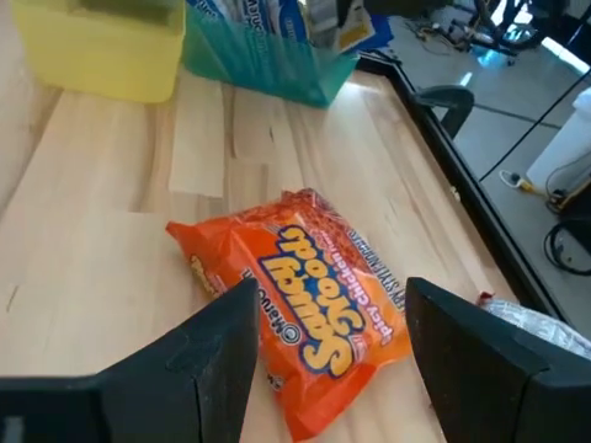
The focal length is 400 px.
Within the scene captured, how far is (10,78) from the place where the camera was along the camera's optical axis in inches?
12.96

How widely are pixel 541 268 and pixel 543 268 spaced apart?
1.7 cm

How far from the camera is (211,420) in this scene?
6.6 centimetres

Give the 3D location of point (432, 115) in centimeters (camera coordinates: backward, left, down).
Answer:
(-50.6, -17.5, -13.6)

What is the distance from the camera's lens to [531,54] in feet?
14.830

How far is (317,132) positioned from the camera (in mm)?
423

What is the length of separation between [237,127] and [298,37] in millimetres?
117

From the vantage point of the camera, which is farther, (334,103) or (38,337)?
(334,103)

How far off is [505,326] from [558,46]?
5825 mm

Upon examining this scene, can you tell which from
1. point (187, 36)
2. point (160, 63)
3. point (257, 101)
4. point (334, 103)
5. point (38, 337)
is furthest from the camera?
point (334, 103)

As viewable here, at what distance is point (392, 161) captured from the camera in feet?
1.413

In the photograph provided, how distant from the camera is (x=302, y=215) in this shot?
26.1cm

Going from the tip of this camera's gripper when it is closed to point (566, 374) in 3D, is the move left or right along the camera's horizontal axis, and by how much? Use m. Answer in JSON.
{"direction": "right", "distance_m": 0.028}

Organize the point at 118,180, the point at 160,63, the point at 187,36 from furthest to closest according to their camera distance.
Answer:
the point at 187,36 → the point at 160,63 → the point at 118,180

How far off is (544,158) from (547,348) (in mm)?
2714

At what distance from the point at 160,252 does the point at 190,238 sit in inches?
1.19

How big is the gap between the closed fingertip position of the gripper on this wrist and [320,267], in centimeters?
13.2

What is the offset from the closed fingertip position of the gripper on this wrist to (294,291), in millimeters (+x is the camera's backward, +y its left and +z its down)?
(-113, 12, 19)

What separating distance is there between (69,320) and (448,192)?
1.198 ft

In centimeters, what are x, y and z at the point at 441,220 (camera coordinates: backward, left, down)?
(-38.5, -14.1, -0.1)

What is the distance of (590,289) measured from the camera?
5.928ft

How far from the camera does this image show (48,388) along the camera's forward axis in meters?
0.034

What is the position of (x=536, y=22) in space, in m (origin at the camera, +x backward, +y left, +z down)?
(-4.282, -2.615, -2.160)

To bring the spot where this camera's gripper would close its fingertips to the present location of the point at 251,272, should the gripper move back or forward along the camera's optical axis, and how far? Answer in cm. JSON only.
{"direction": "forward", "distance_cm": 11.2}

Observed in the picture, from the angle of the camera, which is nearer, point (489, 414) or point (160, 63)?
point (489, 414)

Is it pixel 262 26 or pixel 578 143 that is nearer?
pixel 262 26

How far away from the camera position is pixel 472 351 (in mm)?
72
